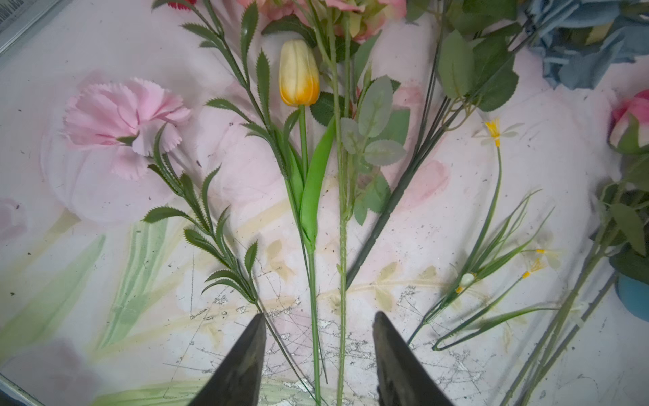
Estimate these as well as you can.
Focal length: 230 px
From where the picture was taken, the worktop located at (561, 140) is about 24.1 cm away.
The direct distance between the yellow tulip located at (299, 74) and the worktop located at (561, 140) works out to 28.3 cm.
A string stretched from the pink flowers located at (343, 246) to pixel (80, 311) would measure 22.6 cm.
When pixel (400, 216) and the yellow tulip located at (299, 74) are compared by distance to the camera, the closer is the yellow tulip located at (299, 74).
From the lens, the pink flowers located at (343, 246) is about 20.1 cm away.
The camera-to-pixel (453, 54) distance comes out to 19.0 cm.
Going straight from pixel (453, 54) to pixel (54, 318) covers 38.9 cm.
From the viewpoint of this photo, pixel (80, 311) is 19.0 cm away.
